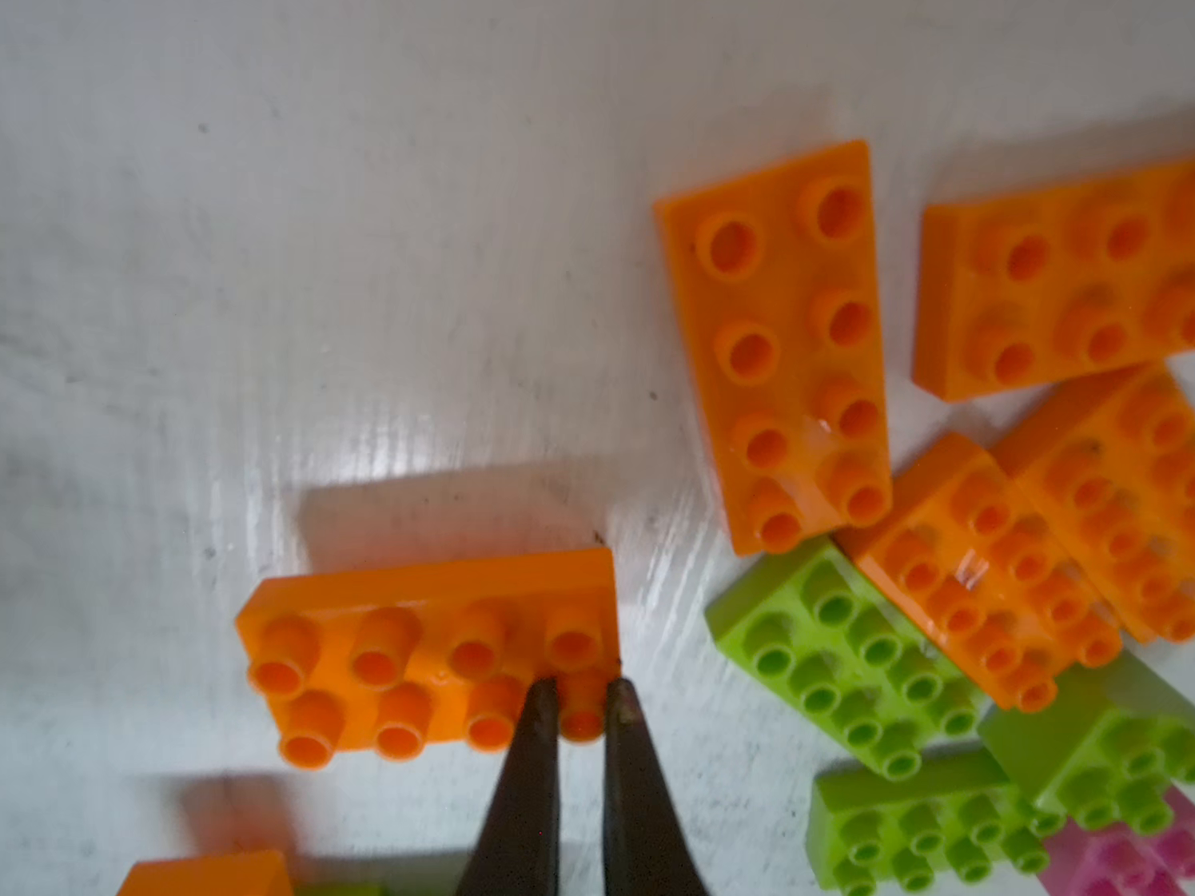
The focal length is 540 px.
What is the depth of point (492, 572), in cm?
9.6
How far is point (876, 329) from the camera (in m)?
0.089
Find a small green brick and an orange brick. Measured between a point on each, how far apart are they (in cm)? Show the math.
Small green brick: at (806, 626), depth ~ 11.4 cm
Orange brick: at (769, 239), depth ~ 8.6 cm
Offset across the image ~ 7.0 cm
Depth offset = 11.4 - 8.6 = 2.8 cm
Straight-line distance = sqrt(offset across the image**2 + depth offset**2) = sqrt(7.0**2 + 2.8**2) = 7.5 cm
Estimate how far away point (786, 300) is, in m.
0.089
